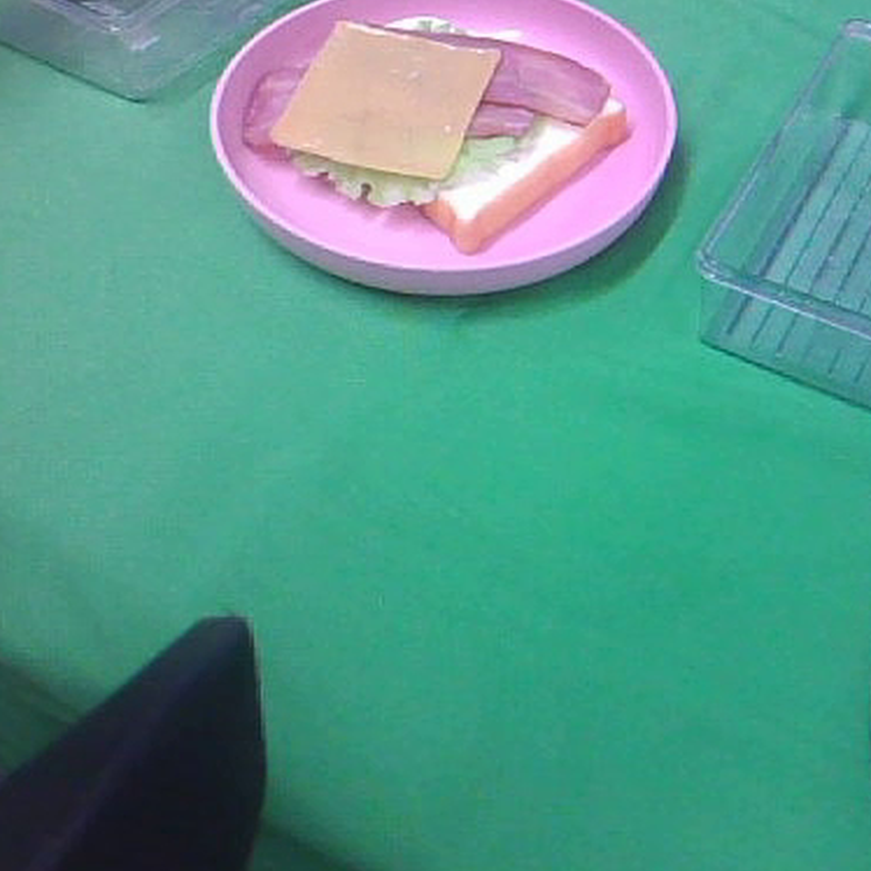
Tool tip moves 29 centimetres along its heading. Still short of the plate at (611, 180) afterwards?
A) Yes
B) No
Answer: A) Yes
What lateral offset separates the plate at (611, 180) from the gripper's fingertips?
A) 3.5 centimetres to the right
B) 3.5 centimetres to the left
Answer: A) 3.5 centimetres to the right
